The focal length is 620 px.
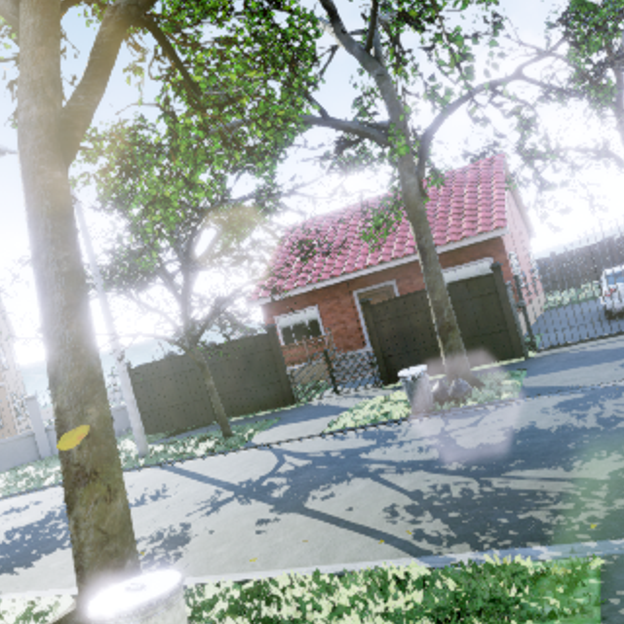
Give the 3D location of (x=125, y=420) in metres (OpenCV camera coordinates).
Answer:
(-7.48, 4.41, 25.53)

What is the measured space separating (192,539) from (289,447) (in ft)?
16.3

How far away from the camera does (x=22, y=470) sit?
2203 centimetres

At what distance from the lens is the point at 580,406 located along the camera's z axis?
10.4 meters

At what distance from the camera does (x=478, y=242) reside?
2183 cm

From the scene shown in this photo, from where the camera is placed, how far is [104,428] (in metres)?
6.27

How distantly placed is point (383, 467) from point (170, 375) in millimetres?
12511

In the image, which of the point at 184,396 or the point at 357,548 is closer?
the point at 357,548

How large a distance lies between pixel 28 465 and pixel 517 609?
858 inches

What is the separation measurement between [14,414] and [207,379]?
72.8 ft

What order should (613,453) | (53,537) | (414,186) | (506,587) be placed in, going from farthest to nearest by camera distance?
(414,186) > (53,537) > (613,453) > (506,587)

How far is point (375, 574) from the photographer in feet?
19.7

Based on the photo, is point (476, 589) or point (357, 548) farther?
point (357, 548)

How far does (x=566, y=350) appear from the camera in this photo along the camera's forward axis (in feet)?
52.2

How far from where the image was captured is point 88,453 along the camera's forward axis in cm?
613

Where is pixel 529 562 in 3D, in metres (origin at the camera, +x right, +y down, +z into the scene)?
(1.93, 2.22, 5.42)

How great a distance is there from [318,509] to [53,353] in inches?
171

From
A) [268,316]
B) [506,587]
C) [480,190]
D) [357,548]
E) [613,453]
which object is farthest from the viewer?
[268,316]

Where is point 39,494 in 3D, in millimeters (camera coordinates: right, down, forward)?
(-7170, 4851, 16791)

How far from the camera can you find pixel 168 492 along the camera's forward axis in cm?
1256

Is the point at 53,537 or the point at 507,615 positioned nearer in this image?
the point at 507,615

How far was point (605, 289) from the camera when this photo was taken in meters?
18.1

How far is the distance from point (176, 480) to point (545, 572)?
9776 mm
